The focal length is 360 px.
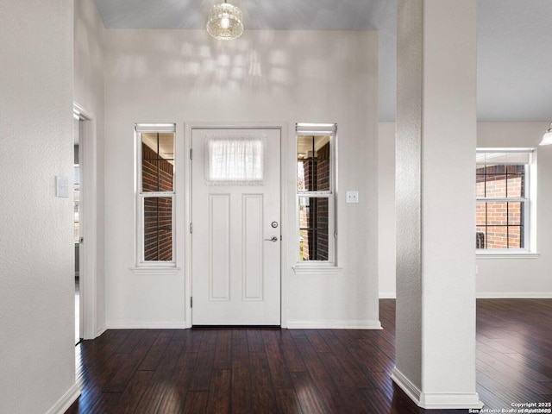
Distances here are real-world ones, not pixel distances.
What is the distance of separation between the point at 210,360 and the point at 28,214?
5.52 feet

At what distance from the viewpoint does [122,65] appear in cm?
354

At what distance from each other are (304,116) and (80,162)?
85.1 inches

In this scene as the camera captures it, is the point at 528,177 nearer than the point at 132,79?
No

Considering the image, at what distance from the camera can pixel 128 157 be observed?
3547mm

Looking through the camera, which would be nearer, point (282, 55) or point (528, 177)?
point (282, 55)

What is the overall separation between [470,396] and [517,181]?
3.93m

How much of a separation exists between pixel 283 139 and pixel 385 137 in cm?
191

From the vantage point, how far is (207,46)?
3.56 m

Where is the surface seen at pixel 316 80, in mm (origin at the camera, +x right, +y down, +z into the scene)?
(403, -1271, 3594)

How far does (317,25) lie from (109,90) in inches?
85.1

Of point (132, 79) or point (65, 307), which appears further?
point (132, 79)

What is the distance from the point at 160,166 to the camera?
143 inches

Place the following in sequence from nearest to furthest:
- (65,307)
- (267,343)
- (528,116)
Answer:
1. (65,307)
2. (267,343)
3. (528,116)

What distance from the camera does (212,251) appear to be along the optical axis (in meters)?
3.60

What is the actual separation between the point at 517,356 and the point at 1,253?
357cm

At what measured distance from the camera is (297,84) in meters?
3.59

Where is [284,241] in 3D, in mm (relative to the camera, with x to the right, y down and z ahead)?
(83, 352, 3598)

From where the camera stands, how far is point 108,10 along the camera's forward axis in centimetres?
335

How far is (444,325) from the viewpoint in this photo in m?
2.11

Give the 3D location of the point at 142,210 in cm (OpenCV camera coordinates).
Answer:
(-135, 4, 363)

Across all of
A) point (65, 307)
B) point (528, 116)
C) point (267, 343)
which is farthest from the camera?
point (528, 116)

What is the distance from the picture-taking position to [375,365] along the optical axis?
271 centimetres
